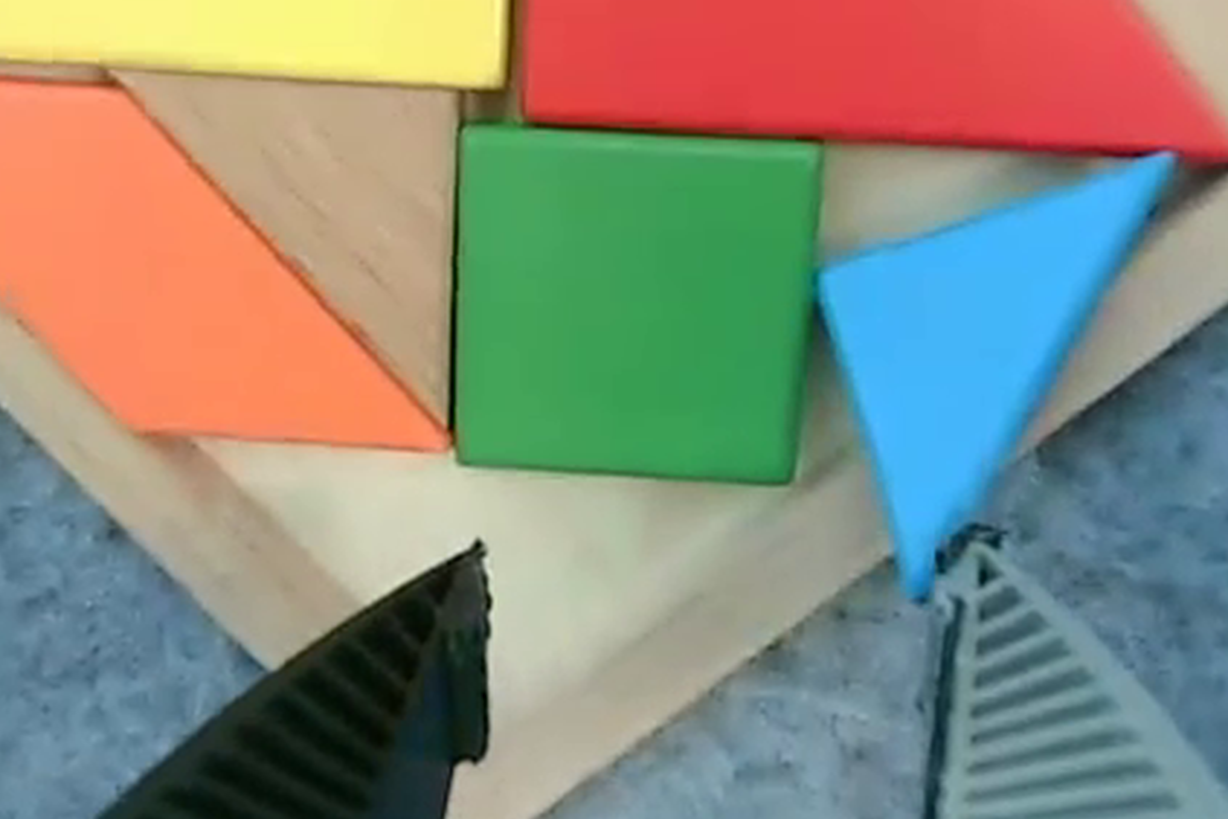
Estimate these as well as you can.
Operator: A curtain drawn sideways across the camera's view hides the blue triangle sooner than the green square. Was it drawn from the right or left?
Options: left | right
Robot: right
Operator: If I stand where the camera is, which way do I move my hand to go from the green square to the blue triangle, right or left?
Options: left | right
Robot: right
